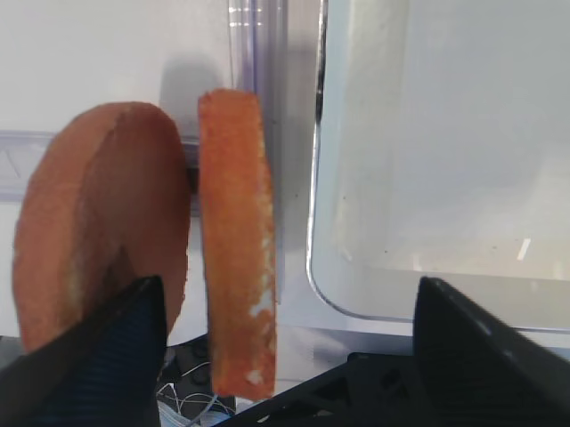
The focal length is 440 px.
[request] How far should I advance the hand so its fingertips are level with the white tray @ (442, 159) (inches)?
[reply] 2.8 in
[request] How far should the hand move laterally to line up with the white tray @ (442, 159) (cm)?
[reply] Right by 6.5 cm
